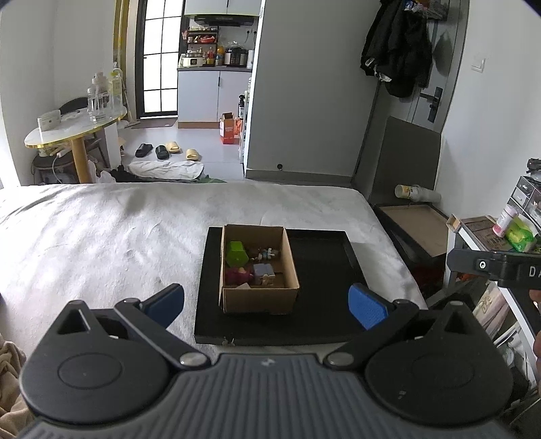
Of the two, the open cardboard box at 259,299 and the dark red toy at 237,274, the one nearest the camera is the open cardboard box.
Measured from the camera, the black tray at 321,267 is 0.668 metres away.
From the viewpoint of this photo, the surface at 480,257 is 0.124 metres away.
Along the optical axis, the white bed at 101,236 is offset behind the purple block at 263,270 by 0.087 metres.
The distance from the camera to the surface at 382,339 is 0.067 metres.
The dark side table at 416,223 lies at roughly 0.922 metres from the camera.
The black tray at 321,267 lies at a distance from the green block at 237,253 of about 0.235 metres.
The front-to-back separation from the surface at 305,170 back to the surface at 240,50 is 0.463 metres.
